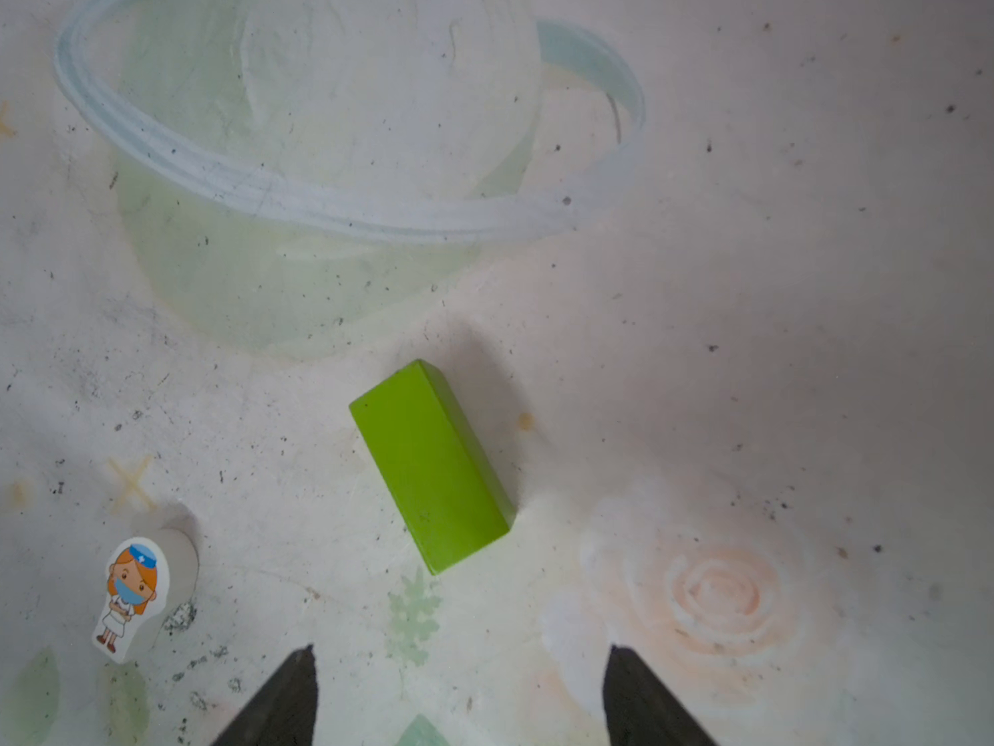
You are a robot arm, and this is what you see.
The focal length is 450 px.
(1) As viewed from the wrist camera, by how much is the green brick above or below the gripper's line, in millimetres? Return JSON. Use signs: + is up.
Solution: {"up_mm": 8}
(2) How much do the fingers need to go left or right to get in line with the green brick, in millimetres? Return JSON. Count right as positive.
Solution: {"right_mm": -8}
